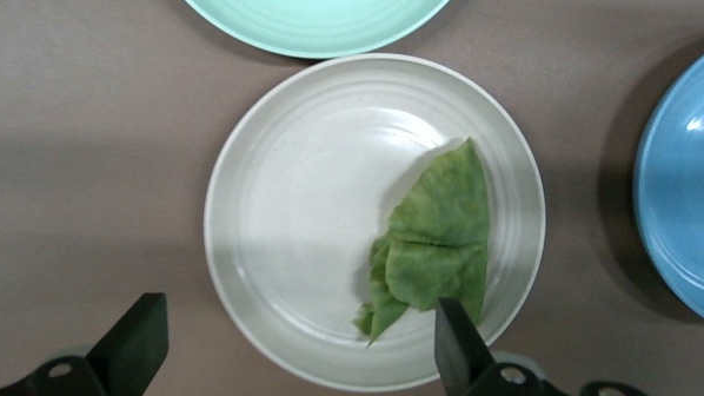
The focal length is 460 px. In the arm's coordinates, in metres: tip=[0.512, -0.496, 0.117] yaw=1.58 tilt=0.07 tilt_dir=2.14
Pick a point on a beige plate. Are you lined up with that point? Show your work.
Beige plate: at (304, 177)
Going straight down, the gripper lands at: (303, 237)
Error right in the picture ~ 0.001 m
Error up in the picture ~ 0.037 m
Picture right, in the arm's axes = (cos(yaw), sin(yaw)) = (cos(1.58), sin(1.58)) = (-0.009, 1.000)
Picture up, in the arm's axes = (-sin(yaw), cos(yaw)) = (-1.000, -0.009)
Move = error right * picture right + error up * picture up = 0.001 * (-0.009, 1.000) + 0.037 * (-1.000, -0.009) = (-0.037, 0.001) m
Target = tip + move = (0.512, -0.496) + (-0.037, 0.001) = (0.475, -0.495) m
Length of the move = sqrt((-0.037)**2 + 0.001**2) = 0.037 m
Lined up (within 0.02 m)? 0.037 >= 0.02, so no
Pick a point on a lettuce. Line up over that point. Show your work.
Lettuce: at (433, 242)
Going straight down, the gripper lands at: (303, 237)
Error right in the picture ~ 0.076 m
Error up in the picture ~ -0.001 m
Picture right, in the arm's axes = (cos(yaw), sin(yaw)) = (cos(1.58), sin(1.58)) = (-0.009, 1.000)
Picture up, in the arm's axes = (-sin(yaw), cos(yaw)) = (-1.000, -0.009)
Move = error right * picture right + error up * picture up = 0.076 * (-0.009, 1.000) + (-0.001) * (-1.000, -0.009) = (0.000, 0.076) m
Target = tip + move = (0.512, -0.496) + (0.000, 0.076) = (0.512, -0.420) m
Length of the move = sqrt(0.000**2 + 0.076**2) = 0.076 m
Lined up before moving (within 0.02 m)? 0.076 >= 0.02, so no
